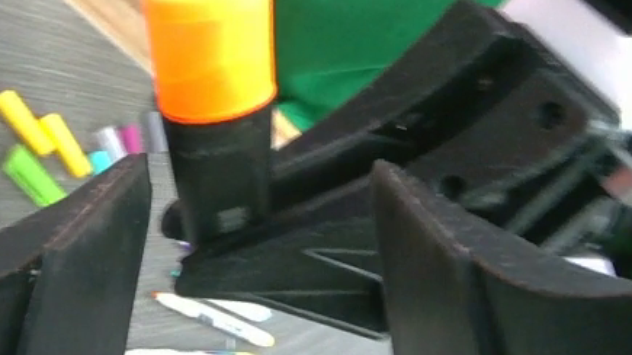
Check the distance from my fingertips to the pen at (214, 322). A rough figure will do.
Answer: I'd put it at 0.29 metres.
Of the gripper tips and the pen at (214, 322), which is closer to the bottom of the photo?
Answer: The pen at (214, 322) is nearer the bottom of the photo than the gripper tips.
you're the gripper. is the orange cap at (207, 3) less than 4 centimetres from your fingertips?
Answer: no
